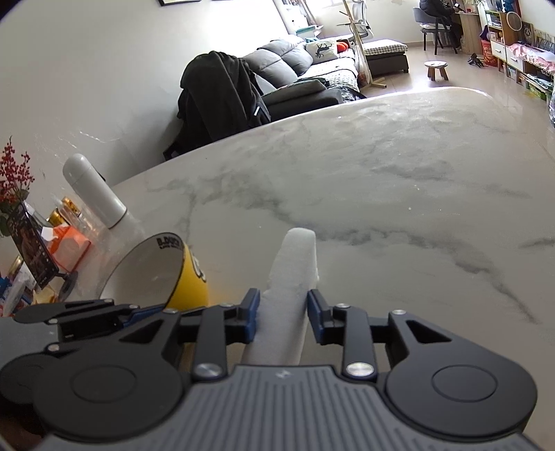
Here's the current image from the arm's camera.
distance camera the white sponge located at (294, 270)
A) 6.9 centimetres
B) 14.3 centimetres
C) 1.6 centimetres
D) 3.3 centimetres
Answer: B) 14.3 centimetres
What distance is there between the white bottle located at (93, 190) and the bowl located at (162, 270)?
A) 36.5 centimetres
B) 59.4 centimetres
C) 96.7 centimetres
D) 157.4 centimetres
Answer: A) 36.5 centimetres
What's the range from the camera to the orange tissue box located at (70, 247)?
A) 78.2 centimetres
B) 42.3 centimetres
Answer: B) 42.3 centimetres
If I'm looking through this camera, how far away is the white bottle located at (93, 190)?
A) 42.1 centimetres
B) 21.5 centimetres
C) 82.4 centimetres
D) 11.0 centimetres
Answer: A) 42.1 centimetres
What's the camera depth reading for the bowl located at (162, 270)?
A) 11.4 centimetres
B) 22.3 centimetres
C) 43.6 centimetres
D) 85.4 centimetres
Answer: B) 22.3 centimetres
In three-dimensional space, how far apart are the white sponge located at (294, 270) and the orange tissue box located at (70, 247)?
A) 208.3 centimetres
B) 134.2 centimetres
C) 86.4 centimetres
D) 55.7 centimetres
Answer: D) 55.7 centimetres
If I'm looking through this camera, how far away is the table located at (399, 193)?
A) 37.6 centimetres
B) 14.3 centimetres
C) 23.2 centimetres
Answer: C) 23.2 centimetres
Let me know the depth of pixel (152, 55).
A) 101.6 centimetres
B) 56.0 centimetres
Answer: A) 101.6 centimetres
